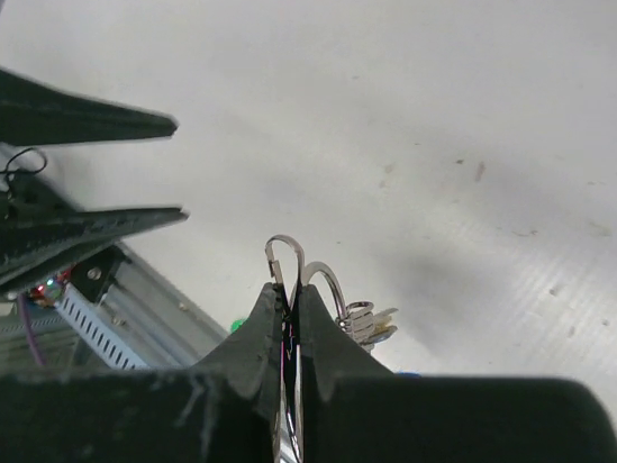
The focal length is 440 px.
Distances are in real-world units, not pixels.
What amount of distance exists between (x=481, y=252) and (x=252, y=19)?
288mm

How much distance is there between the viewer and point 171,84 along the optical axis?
1.443 feet

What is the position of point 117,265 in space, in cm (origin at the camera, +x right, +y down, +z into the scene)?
(-20.5, 3.7, 46.2)

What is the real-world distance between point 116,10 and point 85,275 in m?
0.291

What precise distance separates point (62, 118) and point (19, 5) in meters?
0.546

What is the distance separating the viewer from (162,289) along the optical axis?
1.445 ft

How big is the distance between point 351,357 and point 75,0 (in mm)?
576

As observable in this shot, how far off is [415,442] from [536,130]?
0.330 meters

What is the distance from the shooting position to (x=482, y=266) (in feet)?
1.056

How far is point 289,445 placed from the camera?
380mm

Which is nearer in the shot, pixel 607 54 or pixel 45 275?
pixel 45 275

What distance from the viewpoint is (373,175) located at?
0.356 meters

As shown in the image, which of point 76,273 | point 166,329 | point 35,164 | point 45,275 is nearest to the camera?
point 45,275

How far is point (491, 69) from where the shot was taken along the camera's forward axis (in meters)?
0.324

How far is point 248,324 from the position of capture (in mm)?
104

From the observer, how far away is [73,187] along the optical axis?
49.1 centimetres

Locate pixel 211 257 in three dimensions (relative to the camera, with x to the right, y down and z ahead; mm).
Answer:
(-92, 25, 414)

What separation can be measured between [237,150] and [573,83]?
26.9cm

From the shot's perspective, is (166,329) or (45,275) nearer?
(45,275)

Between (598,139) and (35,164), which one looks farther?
(35,164)

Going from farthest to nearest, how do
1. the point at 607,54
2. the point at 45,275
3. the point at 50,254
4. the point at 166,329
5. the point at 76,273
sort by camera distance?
the point at 76,273 > the point at 166,329 > the point at 607,54 > the point at 45,275 > the point at 50,254

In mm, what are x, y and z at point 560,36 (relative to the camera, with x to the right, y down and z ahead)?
(174, -134, 307)

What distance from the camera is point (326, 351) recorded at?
8.8 centimetres
